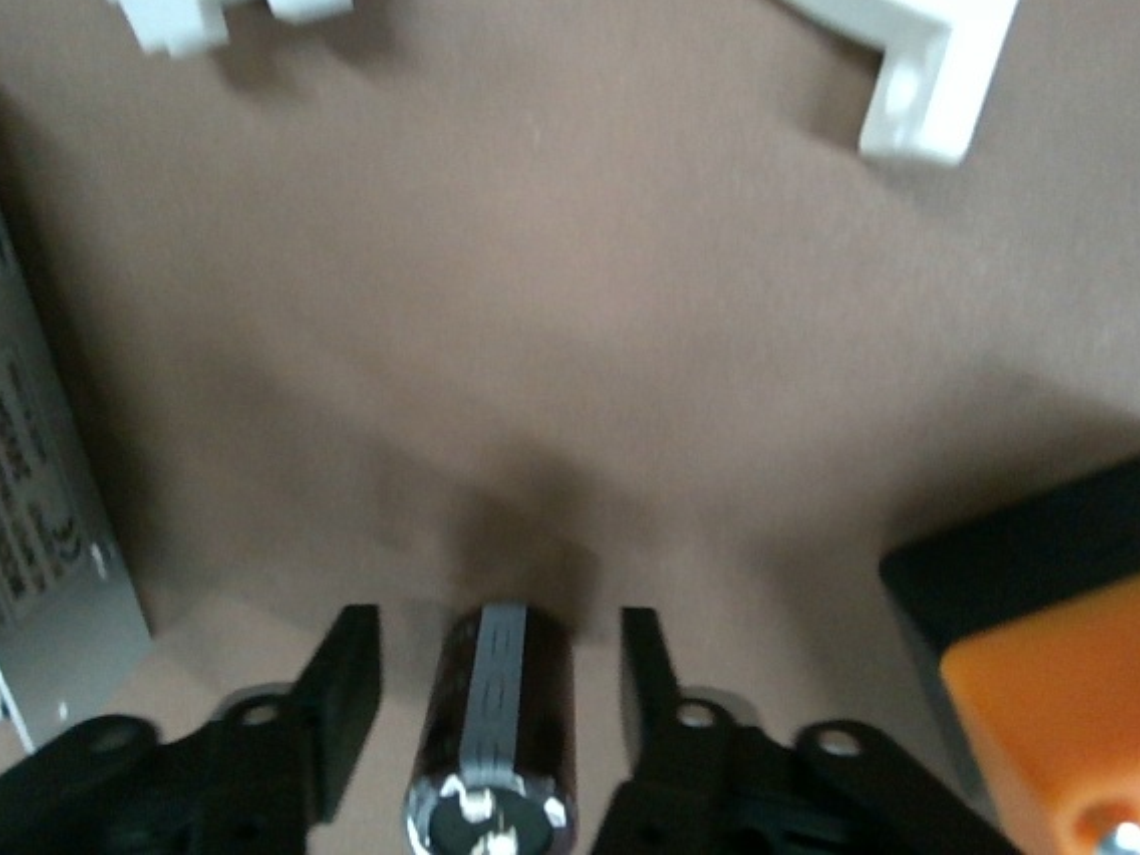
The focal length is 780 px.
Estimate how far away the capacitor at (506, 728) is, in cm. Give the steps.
Actual span ≈ 2.6 cm
Edge pixels: (424, 728), (573, 728)
Apparent span = 573 − 424 = 149 px
Depth = focal length × actual span ÷ apparent span = 780 × 2.6 ÷ 149 = 13.6 cm
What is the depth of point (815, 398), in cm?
15.1
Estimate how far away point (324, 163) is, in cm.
13.9
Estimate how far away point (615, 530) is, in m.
0.16
